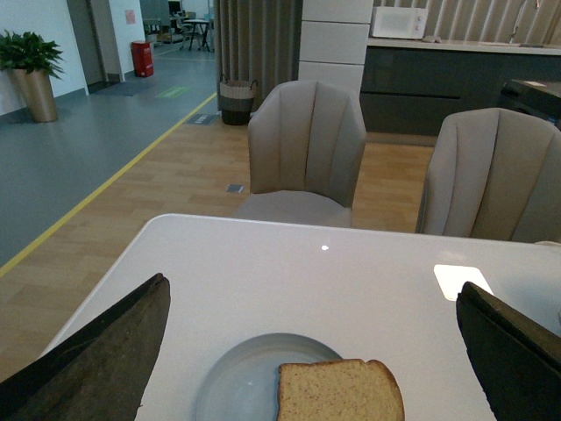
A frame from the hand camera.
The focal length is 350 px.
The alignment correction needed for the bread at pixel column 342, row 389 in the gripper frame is 0.063 meters to the right and 0.307 meters down.
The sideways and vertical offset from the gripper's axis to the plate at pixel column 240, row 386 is 0.059 meters to the left and 0.339 meters down.
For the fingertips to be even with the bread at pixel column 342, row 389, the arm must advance 0.170 meters.
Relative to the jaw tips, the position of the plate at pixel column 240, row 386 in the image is lower.
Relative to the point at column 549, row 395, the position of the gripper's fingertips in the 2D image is higher.
